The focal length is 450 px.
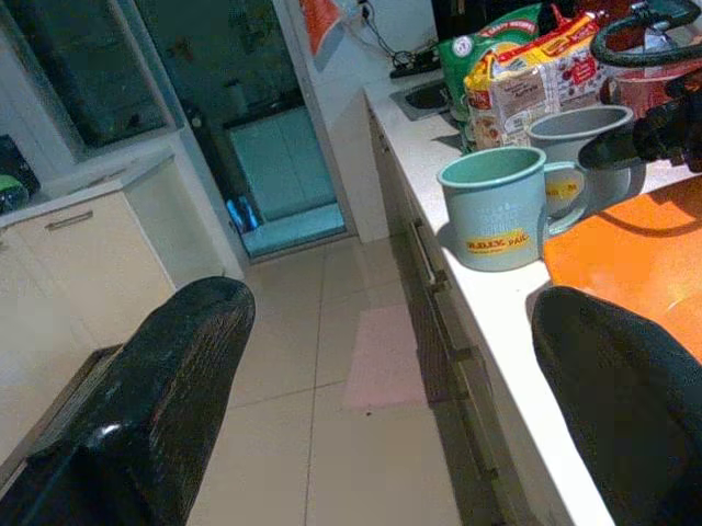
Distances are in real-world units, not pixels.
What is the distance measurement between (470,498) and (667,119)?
85.2 centimetres

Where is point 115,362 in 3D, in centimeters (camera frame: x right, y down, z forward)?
(-3.6, 1.5, 6.6)

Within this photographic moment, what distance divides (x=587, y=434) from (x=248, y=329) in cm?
7.0

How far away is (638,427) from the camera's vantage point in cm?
6.6

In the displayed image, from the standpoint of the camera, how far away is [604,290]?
9.99 inches

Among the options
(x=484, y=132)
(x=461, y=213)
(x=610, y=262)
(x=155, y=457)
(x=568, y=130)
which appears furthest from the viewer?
(x=484, y=132)

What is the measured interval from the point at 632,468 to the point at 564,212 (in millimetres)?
368

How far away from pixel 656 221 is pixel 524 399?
0.469ft

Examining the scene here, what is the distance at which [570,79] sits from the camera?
49.5cm

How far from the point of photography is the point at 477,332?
32.3cm

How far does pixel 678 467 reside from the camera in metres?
0.058

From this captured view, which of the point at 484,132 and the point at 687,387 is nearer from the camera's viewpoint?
the point at 687,387

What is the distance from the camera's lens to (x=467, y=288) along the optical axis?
0.360 m

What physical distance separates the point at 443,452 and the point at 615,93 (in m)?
0.807

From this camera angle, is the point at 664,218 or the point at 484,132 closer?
the point at 664,218

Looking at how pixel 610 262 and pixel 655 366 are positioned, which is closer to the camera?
pixel 655 366

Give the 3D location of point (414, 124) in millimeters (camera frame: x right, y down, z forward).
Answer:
(117, -283, 892)

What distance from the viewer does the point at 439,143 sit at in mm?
735

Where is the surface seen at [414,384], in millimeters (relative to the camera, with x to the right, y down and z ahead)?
(158, 323, 1204)

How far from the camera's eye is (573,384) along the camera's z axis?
0.084 metres

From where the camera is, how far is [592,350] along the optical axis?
0.256ft

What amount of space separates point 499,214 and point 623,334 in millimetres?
276

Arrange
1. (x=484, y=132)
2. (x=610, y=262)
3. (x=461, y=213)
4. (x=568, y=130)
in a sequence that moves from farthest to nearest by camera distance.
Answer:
(x=484, y=132), (x=568, y=130), (x=461, y=213), (x=610, y=262)
